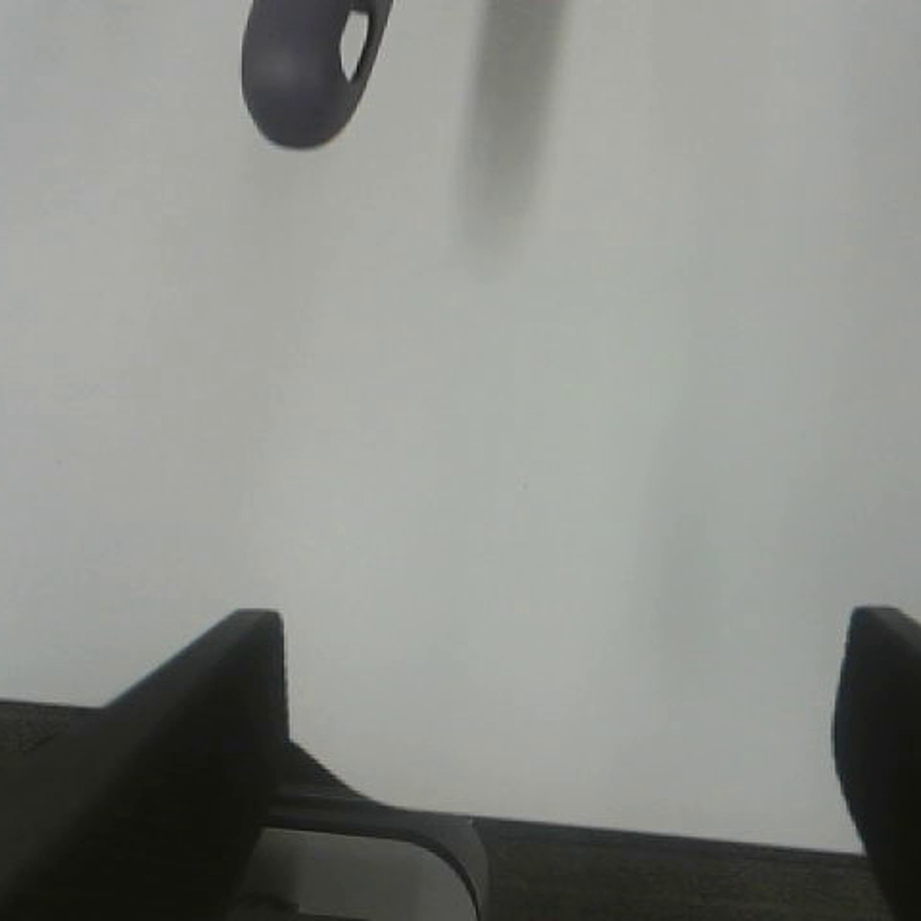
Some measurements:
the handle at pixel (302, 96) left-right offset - left by 5.9 cm
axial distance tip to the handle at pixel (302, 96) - 14.4 cm
